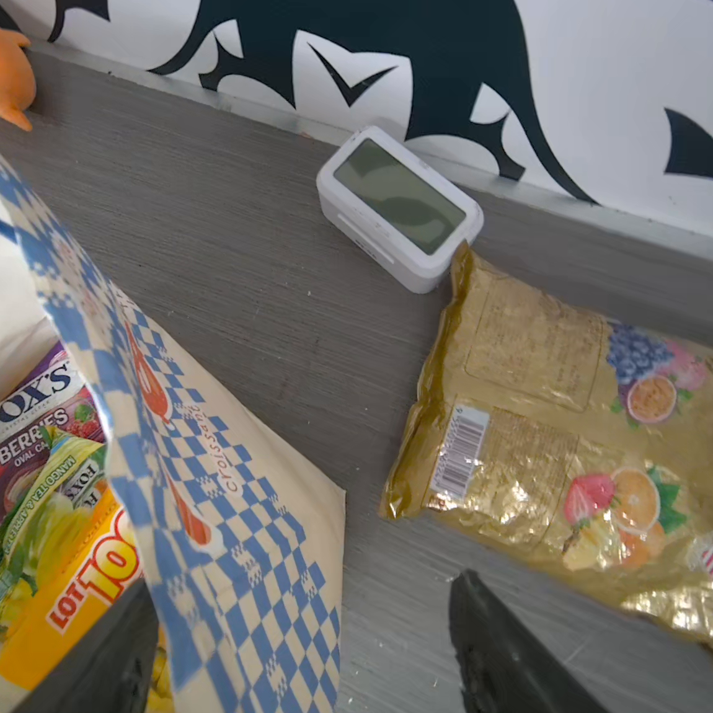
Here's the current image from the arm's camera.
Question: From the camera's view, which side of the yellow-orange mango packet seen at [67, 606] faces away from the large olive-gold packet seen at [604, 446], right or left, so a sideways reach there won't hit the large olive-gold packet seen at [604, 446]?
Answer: left

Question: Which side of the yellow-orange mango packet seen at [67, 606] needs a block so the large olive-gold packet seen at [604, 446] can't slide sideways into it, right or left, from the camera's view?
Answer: right

